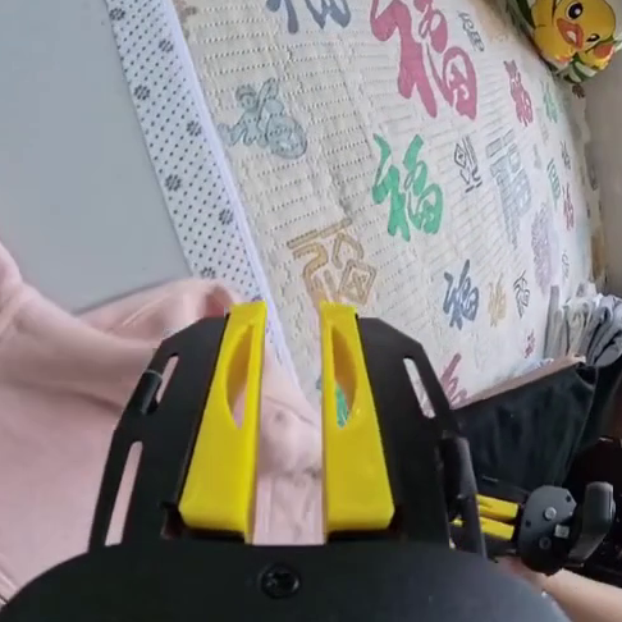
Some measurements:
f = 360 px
How long would a straight line from pixel (x=579, y=288) to pixel (x=91, y=339) be (mm)? -> 1301 millimeters
delta depth pixel (x=91, y=339) vs pixel (x=291, y=571) (mm)? -> 160 millimeters
Between pixel (x=579, y=288) and pixel (x=69, y=415), which is nearer the lens? -> pixel (x=69, y=415)
Of the two, pixel (x=109, y=330) and pixel (x=206, y=293), which is closest to the camera? -> pixel (x=109, y=330)
Estimate the camera's range to pixel (x=227, y=621). Report lengths in mm. -> 41 millimeters
What is the distance between pixel (x=109, y=330) and pixel (x=291, y=571), measured point to point (mm)? -> 241 millimeters
